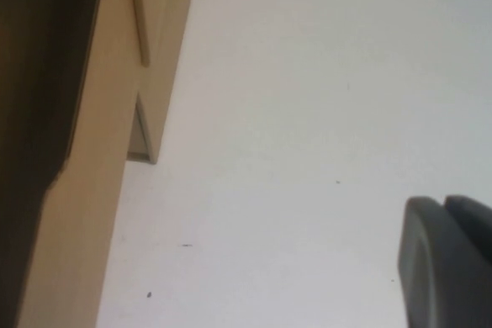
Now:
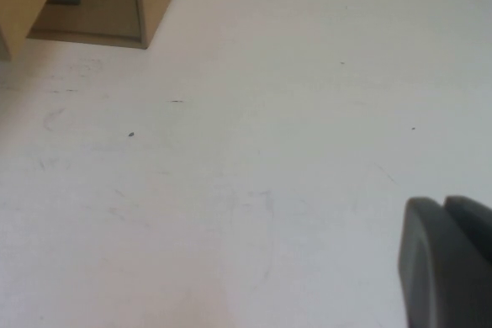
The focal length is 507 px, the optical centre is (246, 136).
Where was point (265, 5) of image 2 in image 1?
[268, 85]
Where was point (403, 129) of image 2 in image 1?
[383, 283]
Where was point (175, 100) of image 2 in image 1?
[185, 243]
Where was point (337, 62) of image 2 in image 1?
[333, 183]
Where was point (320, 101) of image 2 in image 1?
[314, 243]
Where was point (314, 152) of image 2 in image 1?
[306, 315]
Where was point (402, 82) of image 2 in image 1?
[389, 215]
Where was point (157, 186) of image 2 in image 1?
out of view
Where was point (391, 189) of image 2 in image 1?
out of view
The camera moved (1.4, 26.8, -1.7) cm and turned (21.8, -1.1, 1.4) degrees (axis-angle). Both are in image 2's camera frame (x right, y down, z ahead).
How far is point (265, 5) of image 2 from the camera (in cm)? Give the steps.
In image 1: (268, 85)
Lens distortion: small
Corrected for the turn = (268, 85) rotated by (-21.8, 1.1, -1.4) degrees = (280, 281)
Disparity in y = 281 − 5 = 276 px
Pixels from centre = 281 − 136 = 145 px
Depth = (focal length × move down − pixels from centre × move ahead) / disparity = (507 × 26.8 − 145 × (-1.7)) / 276 = (13587.6 − (-246.5)) / 276 = 13834.1 / 276 = 50.1 cm
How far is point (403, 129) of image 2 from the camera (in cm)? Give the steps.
In image 1: (383, 283)
Lens distortion: small
Corrected for the turn = (383, 283) rotated by (-21.8, 1.1, -1.4) degrees = (432, 529)
Disparity in y = 529 − 129 = 400 px
Pixels from centre = 529 − 136 = 393 px
Depth = (focal length × move down − pixels from centre × move ahead) / disparity = (507 × 26.8 − 393 × (-1.7)) / 400 = (13587.6 − (-668.1)) / 400 = 14255.7 / 400 = 35.6 cm
